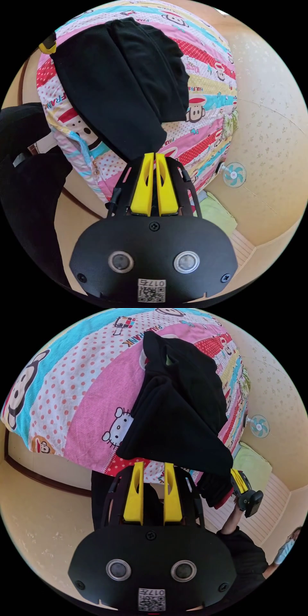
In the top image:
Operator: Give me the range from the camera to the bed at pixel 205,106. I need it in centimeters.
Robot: 43.0
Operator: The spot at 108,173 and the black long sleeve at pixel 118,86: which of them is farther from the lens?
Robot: spot at 108,173
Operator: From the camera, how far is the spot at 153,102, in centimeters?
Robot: 25.5
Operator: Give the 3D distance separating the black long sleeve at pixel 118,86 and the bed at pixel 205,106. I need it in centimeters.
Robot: 47.7
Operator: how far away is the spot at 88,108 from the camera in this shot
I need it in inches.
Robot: 7.3
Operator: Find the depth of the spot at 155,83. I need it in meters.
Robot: 0.229
